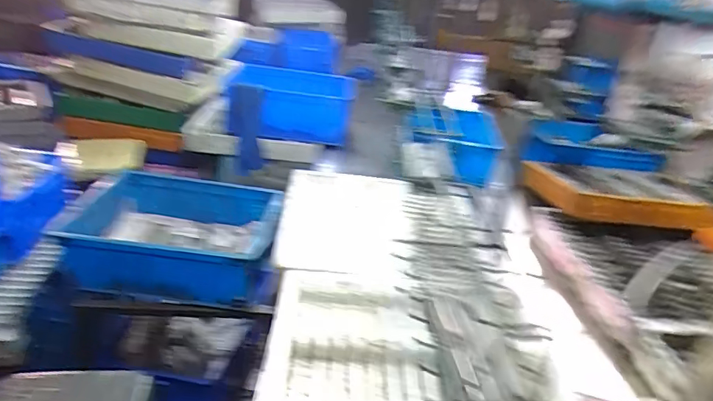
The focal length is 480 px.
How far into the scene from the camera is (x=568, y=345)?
1201 millimetres

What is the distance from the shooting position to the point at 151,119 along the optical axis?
1991mm

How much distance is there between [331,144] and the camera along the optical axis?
190.3 cm

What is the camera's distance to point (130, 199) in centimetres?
137.3

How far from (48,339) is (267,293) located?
60.2 centimetres

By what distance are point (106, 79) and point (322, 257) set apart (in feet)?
3.818

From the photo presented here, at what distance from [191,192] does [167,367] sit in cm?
47.4

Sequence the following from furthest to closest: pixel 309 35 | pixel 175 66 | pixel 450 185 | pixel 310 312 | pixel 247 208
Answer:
pixel 309 35 > pixel 175 66 > pixel 247 208 > pixel 450 185 > pixel 310 312

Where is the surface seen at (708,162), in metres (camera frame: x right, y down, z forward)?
(1.375, -0.148, 1.877)

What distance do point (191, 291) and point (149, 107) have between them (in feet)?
3.555

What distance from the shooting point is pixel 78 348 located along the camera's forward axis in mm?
1267

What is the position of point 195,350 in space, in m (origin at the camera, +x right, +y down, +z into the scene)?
(-0.478, 0.445, 1.430)

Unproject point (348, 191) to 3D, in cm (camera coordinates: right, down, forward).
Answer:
(-2.4, -2.8, 148.4)

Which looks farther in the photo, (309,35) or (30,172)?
(309,35)

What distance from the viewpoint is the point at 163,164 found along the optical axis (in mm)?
1964

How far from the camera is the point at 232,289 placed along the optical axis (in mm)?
1141

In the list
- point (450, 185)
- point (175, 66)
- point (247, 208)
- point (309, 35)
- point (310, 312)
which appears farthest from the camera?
point (309, 35)

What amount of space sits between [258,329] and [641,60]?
1.822 m

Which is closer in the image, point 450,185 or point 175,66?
point 450,185

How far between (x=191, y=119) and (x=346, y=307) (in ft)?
3.915

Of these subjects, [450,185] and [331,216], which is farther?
[331,216]

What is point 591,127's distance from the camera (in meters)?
2.025

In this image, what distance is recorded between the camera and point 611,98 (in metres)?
2.045
